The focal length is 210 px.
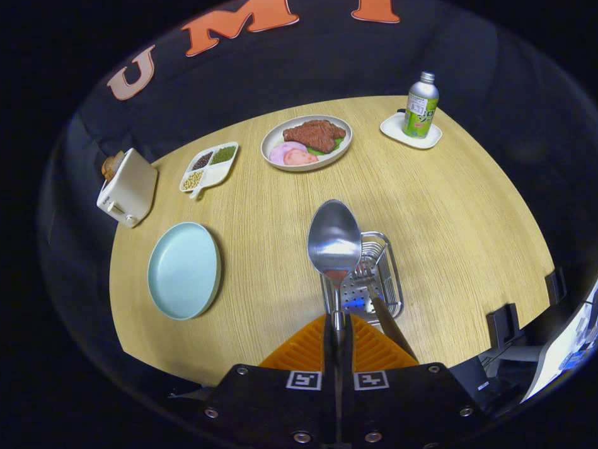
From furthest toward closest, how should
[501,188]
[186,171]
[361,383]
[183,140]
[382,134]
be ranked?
[183,140], [186,171], [382,134], [501,188], [361,383]

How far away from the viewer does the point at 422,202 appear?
1.020ft

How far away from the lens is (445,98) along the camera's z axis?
0.494 meters

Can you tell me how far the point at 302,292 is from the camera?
295 mm

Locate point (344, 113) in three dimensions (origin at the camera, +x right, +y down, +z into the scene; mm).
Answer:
(109, -359, 494)

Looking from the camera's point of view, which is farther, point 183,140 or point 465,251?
point 183,140

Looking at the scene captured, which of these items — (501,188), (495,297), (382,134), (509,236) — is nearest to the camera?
(495,297)

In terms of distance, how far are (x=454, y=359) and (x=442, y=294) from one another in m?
0.133

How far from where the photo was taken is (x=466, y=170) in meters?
0.316

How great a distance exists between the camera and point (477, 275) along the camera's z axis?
22.9cm

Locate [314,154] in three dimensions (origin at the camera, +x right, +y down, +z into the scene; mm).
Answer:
(28, -169, 415)

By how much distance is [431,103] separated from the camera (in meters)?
0.276

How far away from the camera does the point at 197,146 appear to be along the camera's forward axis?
23.82 inches

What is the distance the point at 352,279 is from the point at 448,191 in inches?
10.32

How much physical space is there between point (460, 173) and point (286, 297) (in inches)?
16.95

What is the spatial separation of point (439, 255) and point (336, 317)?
240mm

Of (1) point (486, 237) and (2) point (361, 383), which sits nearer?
(2) point (361, 383)

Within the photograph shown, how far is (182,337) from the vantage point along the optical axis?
1.021 feet

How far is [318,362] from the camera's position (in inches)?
3.04

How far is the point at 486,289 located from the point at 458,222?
0.145 metres

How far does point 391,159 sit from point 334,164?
0.117 m

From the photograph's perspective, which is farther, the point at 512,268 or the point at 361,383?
the point at 512,268

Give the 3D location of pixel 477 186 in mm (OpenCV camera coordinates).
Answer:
(351, -96, 293)
